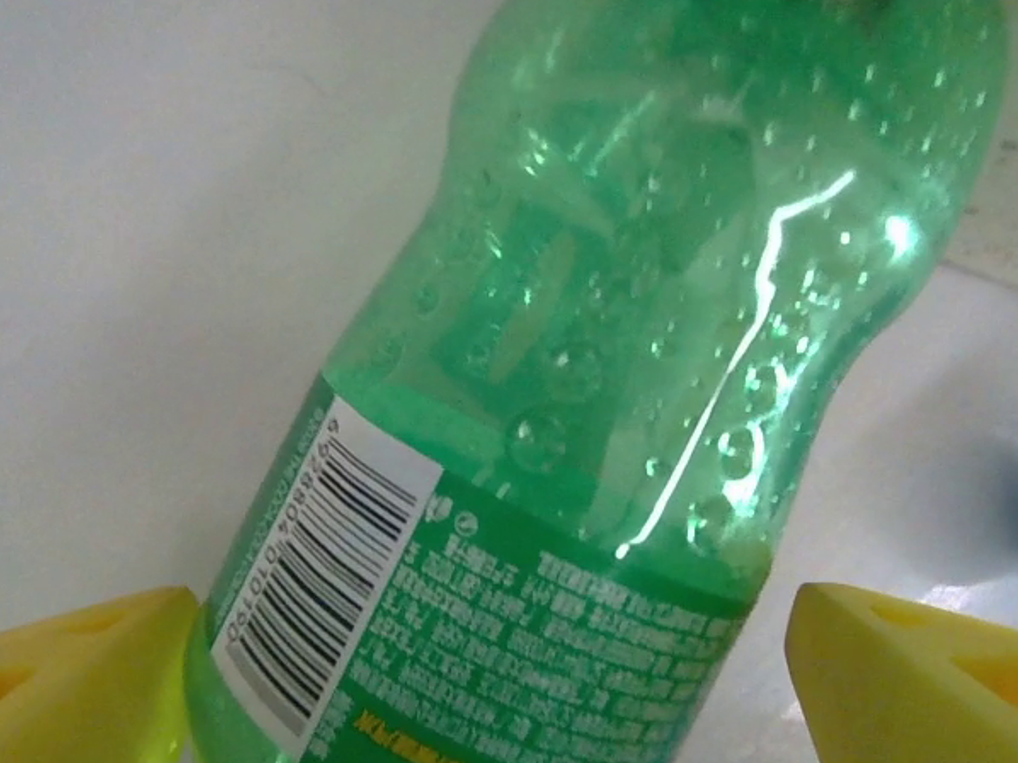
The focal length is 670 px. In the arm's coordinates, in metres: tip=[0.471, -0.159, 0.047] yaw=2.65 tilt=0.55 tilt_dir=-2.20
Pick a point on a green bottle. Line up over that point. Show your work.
Green bottle: at (496, 567)
Where the gripper would land: (495, 621)
Gap right in the image ~ -0.001 m
Gap up in the image ~ 0.013 m
Image right, in the arm's axes = (cos(yaw), sin(yaw)) = (cos(2.65), sin(2.65)) = (-0.882, 0.472)
Image up, in the arm's axes = (-sin(yaw), cos(yaw)) = (-0.472, -0.882)
Move = gap right * image right + gap up * image up = -0.001 * (-0.882, 0.472) + 0.013 * (-0.472, -0.882) = (-0.005, -0.012) m
Target = tip + move = (0.471, -0.159) + (-0.005, -0.012) = (0.466, -0.171) m
Length of the move = sqrt((-0.005)**2 + (-0.012)**2) = 0.013 m
Lined up already (within 0.02 m)? 0.013 < 0.02, so yes
